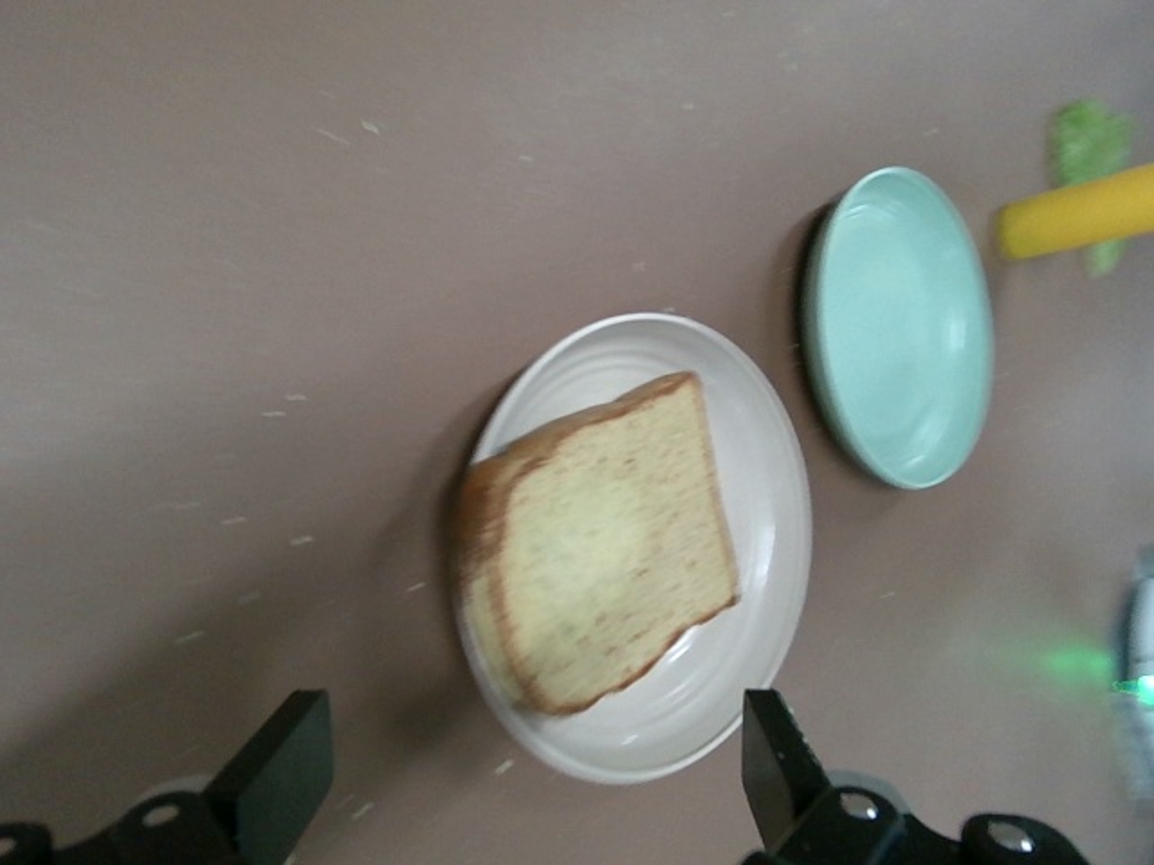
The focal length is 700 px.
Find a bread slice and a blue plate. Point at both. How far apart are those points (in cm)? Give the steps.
Bread slice: pixel (595, 532), depth ≈ 27.6 cm
Blue plate: pixel (898, 332), depth ≈ 46.5 cm
Offset in the image plane ≈ 23.3 cm
Depth offset = 46.5 − 27.6 = 18.9 cm
Total distance = √(offset in the image plane² + depth offset²) = √(23.3² + 18.9²) = 30.0 cm
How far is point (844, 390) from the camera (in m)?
0.42
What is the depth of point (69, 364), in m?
0.20
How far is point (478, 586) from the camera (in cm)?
24.4
